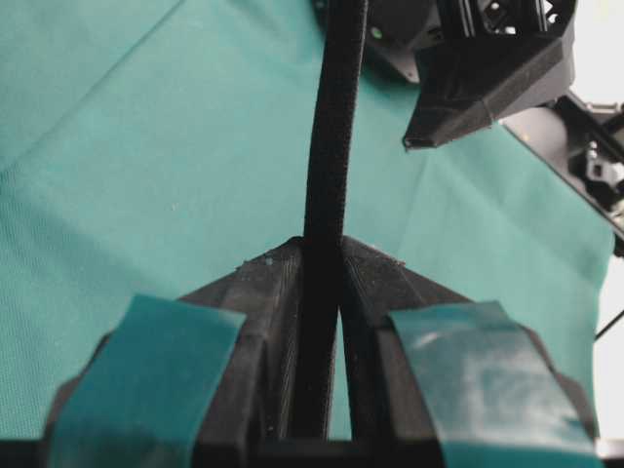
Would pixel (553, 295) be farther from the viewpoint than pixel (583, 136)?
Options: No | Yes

No

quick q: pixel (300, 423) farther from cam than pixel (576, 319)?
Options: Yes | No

No

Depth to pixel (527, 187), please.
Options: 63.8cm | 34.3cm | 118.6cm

63.8cm

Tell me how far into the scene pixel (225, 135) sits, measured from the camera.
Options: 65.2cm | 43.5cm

43.5cm

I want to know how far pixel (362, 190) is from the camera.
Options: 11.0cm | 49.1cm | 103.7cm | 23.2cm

49.1cm

